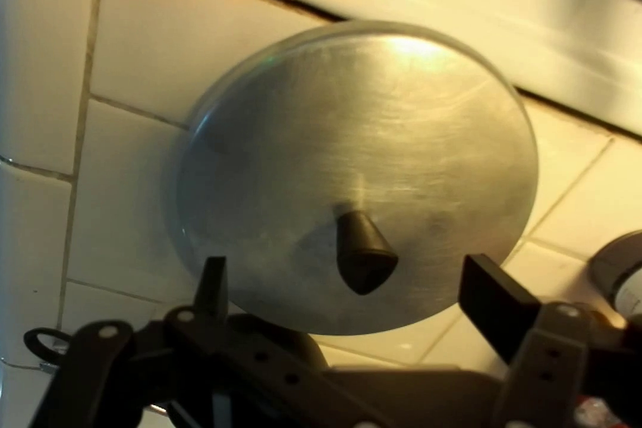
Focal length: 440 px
### Would the gripper, opening to 40 millimetres, be too small for the dark tapered knob?
No.

### Which way, up or down in the image, would the metal lid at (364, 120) have to slide to end up at the dark tapered knob?
Down.

